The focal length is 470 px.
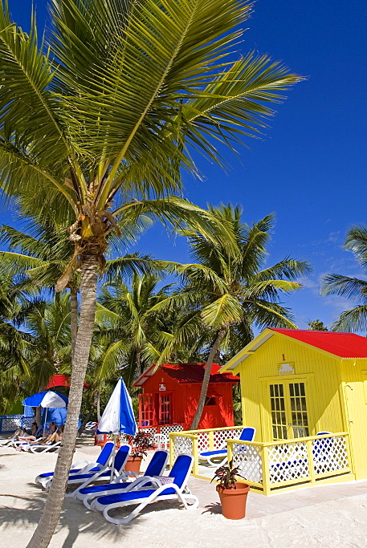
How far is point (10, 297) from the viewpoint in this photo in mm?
21900

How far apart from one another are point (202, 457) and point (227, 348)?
741 centimetres

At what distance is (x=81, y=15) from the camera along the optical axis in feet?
15.5

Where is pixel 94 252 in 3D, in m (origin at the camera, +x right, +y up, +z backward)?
(-1.00, 0.25, -5.26)

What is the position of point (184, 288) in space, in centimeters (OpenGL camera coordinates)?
(4, -60, -2007)

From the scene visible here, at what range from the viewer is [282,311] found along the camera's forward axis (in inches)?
704

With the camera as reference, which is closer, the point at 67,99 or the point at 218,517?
the point at 67,99

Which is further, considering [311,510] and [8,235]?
[8,235]

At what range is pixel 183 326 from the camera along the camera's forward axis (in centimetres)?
1874

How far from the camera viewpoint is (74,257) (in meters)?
5.21

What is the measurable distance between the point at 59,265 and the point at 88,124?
1144 cm

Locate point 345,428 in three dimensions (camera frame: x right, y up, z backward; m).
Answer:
(3.93, -3.72, -11.35)

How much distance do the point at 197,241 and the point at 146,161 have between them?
464 inches

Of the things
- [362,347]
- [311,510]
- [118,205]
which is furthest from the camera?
[362,347]

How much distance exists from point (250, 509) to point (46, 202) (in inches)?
258

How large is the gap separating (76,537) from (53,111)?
6.03m

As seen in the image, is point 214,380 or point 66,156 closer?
point 66,156

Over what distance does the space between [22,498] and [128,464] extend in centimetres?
311

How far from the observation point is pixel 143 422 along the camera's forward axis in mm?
22414

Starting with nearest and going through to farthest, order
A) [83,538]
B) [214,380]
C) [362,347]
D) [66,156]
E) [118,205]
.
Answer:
[66,156] < [118,205] < [83,538] < [362,347] < [214,380]

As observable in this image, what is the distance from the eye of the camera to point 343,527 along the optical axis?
746 centimetres

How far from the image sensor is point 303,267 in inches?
710

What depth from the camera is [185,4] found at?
11.7ft
